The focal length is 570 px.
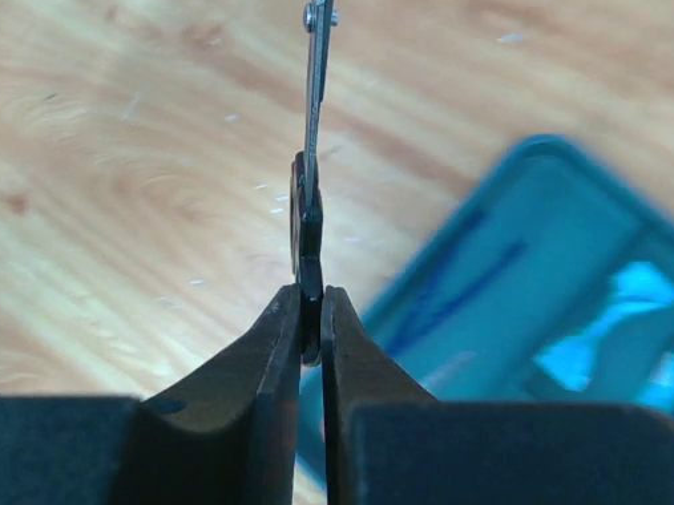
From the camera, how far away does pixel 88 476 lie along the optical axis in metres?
0.031

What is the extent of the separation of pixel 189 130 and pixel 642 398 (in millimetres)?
294

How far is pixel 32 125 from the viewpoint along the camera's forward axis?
38.1 centimetres

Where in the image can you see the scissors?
(317, 71)

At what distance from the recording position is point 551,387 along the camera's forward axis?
296 millimetres

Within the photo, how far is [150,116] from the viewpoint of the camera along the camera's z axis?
1.183 ft

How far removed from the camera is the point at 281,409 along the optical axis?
0.080 metres

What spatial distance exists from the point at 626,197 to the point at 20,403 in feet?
1.014

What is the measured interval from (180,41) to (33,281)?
0.602 ft

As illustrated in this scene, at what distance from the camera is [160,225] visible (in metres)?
0.356

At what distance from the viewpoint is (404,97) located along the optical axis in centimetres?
32.3

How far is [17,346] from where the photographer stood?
0.376m

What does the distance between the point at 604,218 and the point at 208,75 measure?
0.245m

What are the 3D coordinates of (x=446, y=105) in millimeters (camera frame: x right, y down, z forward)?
(61, -83, 318)

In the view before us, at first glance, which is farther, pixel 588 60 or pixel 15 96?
pixel 15 96

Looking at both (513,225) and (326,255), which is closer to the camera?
(513,225)

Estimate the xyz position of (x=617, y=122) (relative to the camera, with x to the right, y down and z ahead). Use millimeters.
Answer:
(147, -68, 296)

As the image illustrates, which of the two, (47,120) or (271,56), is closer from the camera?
(271,56)
